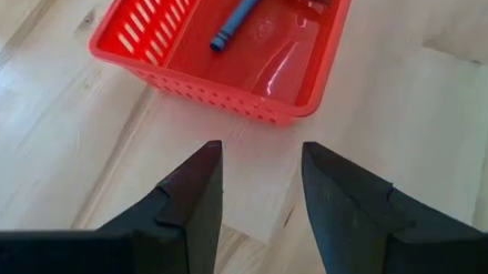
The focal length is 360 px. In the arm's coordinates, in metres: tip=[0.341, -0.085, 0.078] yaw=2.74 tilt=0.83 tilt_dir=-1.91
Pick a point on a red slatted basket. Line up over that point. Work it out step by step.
Red slatted basket: at (139, 31)
Going straight down, the gripper lands at: (262, 207)
Error right in the image ≈ -0.066 m
Error up in the image ≈ 0.091 m
Image right, in the arm's axes = (cos(yaw), sin(yaw)) = (cos(2.74), sin(2.74)) = (-0.920, 0.391)
Image up, in the arm's axes = (-sin(yaw), cos(yaw)) = (-0.391, -0.920)
Move = error right × image right + error up × image up = -0.066 × (-0.920, 0.391) + 0.091 × (-0.391, -0.920) = (0.025, -0.110) m
Target = tip + move = (0.341, -0.085) + (0.025, -0.110) = (0.366, -0.195) m
Length of the move = √(0.025² + (-0.110)²) = 0.113 m
Lined up already (within 0.02 m)? 0.113 ≥ 0.02, so no
